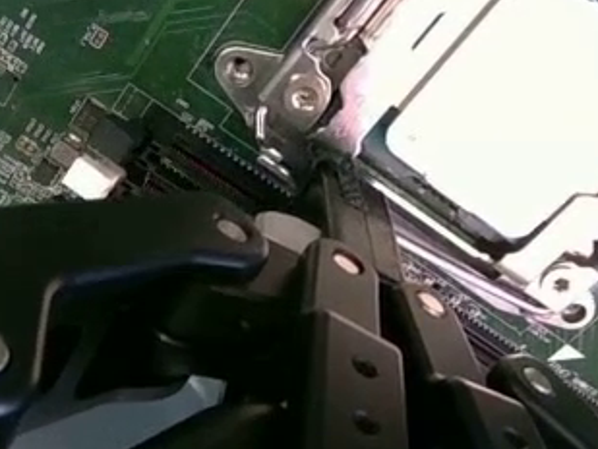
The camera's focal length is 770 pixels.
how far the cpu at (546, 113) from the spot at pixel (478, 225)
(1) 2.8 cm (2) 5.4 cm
1
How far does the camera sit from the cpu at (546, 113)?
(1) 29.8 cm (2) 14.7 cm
2
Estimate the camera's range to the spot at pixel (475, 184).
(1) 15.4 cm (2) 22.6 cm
1
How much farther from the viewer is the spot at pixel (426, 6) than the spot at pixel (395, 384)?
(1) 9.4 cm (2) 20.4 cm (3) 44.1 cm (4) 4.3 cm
4
